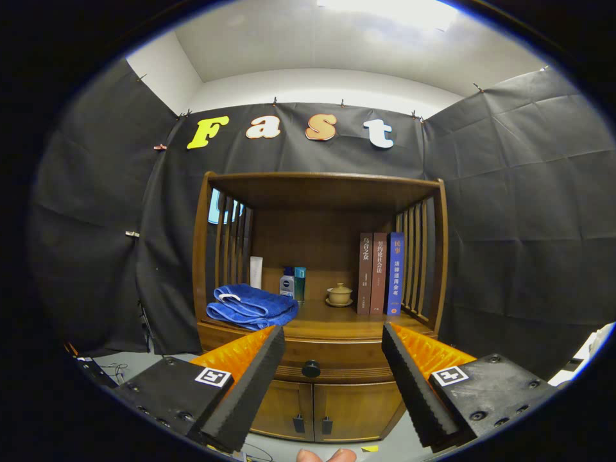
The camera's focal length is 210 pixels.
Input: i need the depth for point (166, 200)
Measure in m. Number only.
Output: 1.117
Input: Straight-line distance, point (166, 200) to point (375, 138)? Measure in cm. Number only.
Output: 143.5
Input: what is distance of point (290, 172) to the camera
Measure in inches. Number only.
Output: 17.0
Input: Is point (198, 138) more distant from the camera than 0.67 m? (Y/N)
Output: Y.
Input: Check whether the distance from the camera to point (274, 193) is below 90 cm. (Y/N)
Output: Y.
